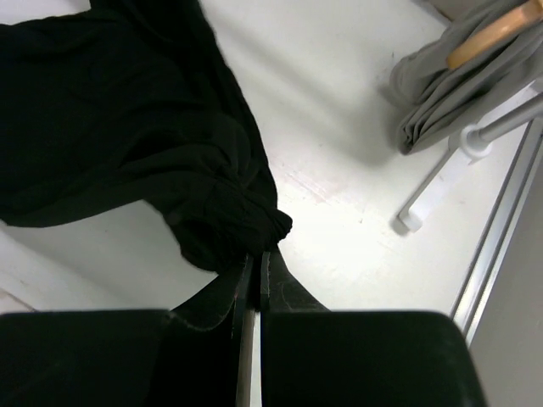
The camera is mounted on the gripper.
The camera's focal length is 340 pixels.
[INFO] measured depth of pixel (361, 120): 50.2 cm
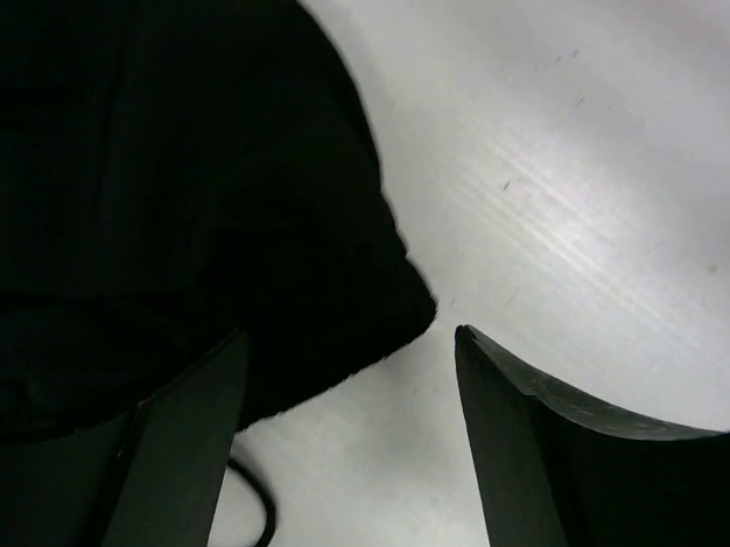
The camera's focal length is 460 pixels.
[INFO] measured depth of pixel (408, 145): 19.0 cm
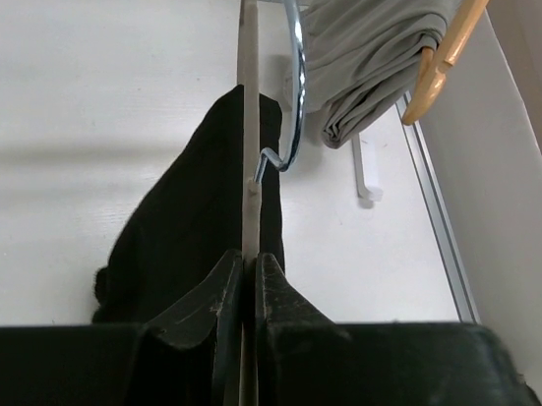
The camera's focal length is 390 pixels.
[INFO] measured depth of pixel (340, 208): 59.3 cm
